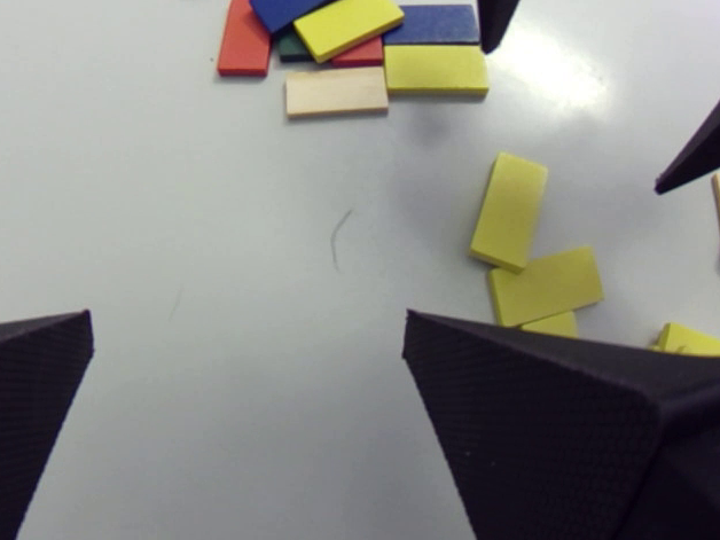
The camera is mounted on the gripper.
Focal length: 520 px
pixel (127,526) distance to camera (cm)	16.6
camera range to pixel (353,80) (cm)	19.6
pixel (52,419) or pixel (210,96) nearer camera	pixel (52,419)
